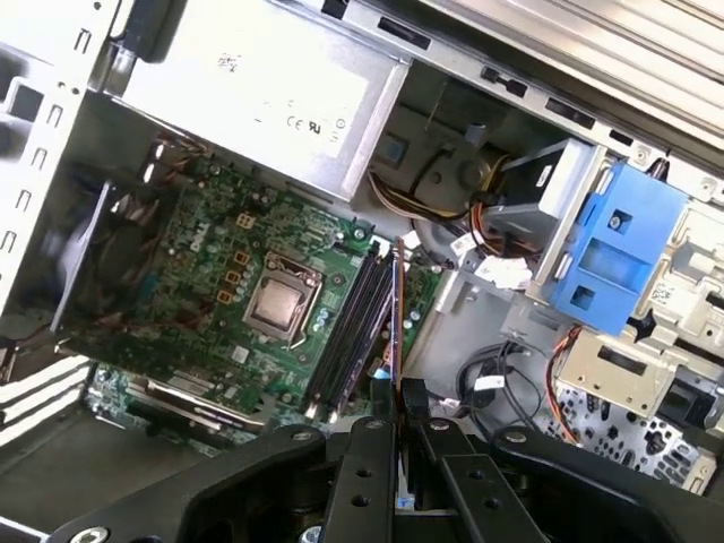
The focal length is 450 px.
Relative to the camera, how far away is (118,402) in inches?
15.48

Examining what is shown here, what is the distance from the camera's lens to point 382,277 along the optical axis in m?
0.376

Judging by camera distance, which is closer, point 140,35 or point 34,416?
point 140,35

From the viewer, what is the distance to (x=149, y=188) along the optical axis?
280 millimetres

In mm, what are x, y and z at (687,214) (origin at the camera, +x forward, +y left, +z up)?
(235, -172, 33)

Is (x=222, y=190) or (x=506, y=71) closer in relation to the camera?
(x=506, y=71)

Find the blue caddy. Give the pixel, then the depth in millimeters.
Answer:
(617, 242), 228 millimeters

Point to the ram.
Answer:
(396, 307)

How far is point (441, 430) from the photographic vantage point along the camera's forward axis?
118 millimetres

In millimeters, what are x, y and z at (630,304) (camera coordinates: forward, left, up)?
(233, -141, -15)

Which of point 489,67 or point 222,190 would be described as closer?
point 489,67

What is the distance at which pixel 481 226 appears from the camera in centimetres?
34.9

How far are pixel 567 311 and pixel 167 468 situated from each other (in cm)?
33.5

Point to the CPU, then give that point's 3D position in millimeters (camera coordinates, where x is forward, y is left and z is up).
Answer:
(277, 303), at (380, 72, -23)

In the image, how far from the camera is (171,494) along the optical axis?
8.4 centimetres

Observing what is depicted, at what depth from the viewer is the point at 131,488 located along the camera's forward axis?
0.335 metres

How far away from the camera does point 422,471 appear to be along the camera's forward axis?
112 millimetres

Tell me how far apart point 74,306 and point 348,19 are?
21.3 cm

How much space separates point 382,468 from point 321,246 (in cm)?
29.7

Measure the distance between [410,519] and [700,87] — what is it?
16.39 inches
